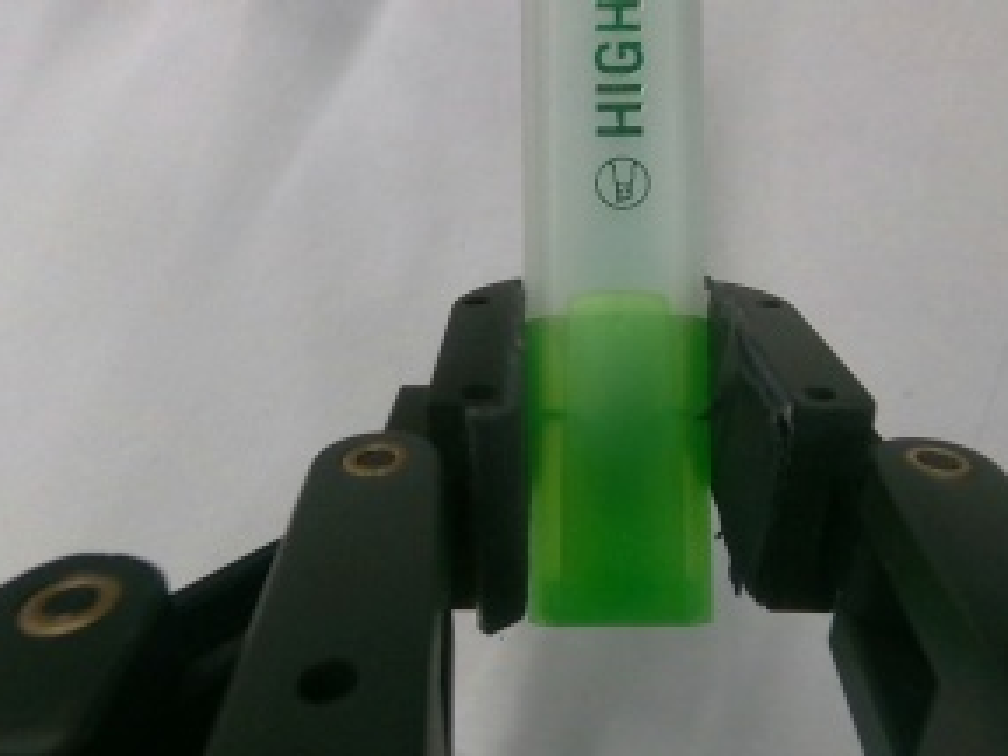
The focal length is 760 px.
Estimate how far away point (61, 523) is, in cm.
14.9
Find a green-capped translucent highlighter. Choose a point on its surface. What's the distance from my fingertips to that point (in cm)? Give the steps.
Where the fingertips would meet: pixel (597, 387), depth ≈ 10.8 cm
Green-capped translucent highlighter: pixel (617, 330), depth ≈ 9.1 cm
Ahead = object depth - fingertip depth = 9.1 - 10.8 = -1.7 cm
Right of the fingertips ≈ 0.2 cm
Down from the fingertips ≈ -0.6 cm
Total distance = √(ahead² + right² + down²) = √((-1.7)² + 0.2² + (-0.6)²) = 1.8 cm
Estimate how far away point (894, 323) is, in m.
0.16
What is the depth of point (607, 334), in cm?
9.1
